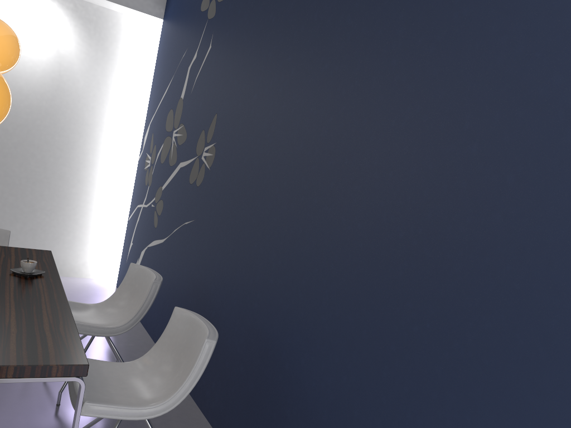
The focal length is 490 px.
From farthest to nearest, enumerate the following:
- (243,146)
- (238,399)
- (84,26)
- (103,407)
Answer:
(84,26) > (243,146) > (238,399) > (103,407)

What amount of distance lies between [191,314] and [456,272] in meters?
1.48

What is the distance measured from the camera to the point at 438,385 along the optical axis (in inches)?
64.1

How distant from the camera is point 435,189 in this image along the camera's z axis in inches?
69.3

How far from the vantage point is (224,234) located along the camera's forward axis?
3333 mm

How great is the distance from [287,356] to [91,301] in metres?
3.41

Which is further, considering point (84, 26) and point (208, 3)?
point (84, 26)

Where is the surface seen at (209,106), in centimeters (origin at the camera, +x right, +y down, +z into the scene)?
(-60, -86, 395)

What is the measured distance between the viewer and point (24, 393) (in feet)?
9.99

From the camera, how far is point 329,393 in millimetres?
2119

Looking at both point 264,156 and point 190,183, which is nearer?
point 264,156

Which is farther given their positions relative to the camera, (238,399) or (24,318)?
(238,399)

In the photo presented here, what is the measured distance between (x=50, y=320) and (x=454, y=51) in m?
1.99

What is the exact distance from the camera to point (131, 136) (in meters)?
6.07

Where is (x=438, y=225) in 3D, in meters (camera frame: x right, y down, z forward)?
(0.53, 0.04, 1.73)

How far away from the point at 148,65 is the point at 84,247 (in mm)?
2346

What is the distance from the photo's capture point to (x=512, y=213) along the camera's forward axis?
148cm

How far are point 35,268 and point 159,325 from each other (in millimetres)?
1492

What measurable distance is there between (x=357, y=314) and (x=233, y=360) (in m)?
1.19

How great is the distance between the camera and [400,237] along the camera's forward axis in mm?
1880

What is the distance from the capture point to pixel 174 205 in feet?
14.4

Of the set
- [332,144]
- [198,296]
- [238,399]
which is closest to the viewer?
[332,144]

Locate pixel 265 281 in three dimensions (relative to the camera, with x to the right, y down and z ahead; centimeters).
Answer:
(-11, 37, 275)
